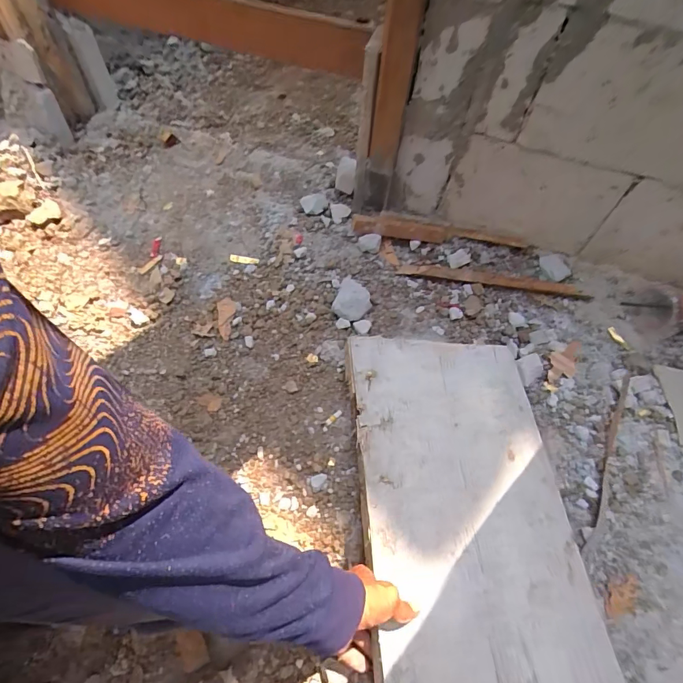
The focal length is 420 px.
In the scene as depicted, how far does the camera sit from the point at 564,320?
32.19 inches

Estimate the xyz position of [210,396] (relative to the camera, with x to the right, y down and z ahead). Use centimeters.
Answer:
(-22.3, 9.4, 70.5)

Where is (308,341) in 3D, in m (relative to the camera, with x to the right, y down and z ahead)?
(-0.060, 0.001, 0.767)

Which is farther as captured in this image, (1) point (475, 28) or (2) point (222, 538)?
(1) point (475, 28)

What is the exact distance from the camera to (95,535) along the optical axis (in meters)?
0.242

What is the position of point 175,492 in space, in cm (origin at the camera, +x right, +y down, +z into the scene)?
(-11.5, 10.4, 28.8)

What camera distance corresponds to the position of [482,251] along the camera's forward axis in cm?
88.7

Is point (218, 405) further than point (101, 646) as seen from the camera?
Yes

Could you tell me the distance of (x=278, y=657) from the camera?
20.40 inches

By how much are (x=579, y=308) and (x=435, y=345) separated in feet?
1.154

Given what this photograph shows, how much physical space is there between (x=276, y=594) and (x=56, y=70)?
1236mm

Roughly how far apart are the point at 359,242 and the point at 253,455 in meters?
0.479

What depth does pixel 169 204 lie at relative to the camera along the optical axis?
0.921m

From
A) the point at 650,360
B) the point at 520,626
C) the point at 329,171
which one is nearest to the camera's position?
the point at 520,626

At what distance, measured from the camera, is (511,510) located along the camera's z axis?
57.9cm

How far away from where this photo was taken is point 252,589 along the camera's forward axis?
12.77 inches

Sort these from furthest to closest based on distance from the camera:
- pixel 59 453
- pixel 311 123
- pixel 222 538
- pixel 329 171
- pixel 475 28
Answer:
1. pixel 311 123
2. pixel 329 171
3. pixel 475 28
4. pixel 222 538
5. pixel 59 453

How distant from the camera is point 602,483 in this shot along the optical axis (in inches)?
25.51

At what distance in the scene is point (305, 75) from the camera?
1293 millimetres

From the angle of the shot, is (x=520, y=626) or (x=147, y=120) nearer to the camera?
(x=520, y=626)

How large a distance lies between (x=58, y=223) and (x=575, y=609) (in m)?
1.121

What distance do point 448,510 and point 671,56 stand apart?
708mm

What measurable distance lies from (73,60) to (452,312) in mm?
1126
